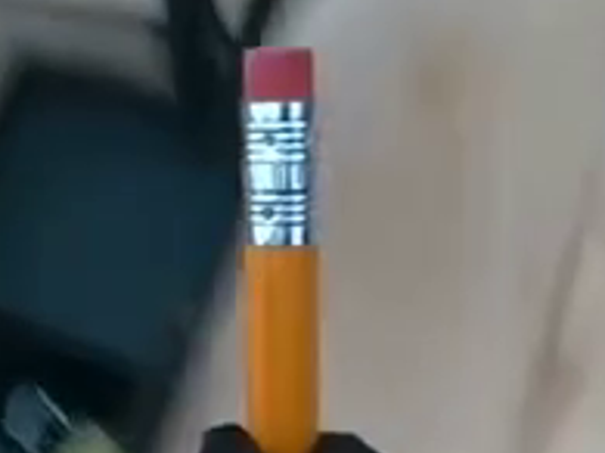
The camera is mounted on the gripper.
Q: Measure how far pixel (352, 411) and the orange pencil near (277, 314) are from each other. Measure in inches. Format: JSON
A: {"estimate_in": 8.3}
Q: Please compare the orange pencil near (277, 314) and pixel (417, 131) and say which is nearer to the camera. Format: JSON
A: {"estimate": "orange pencil near (277, 314)"}
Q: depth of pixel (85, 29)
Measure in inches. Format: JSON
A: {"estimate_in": 14.7}
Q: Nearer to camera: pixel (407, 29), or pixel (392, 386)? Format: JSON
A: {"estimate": "pixel (392, 386)"}
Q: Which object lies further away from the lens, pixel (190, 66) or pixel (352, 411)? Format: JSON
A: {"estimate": "pixel (352, 411)"}
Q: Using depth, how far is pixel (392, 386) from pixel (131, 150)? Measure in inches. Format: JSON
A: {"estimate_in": 4.8}
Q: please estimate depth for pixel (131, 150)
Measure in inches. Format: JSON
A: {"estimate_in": 13.7}
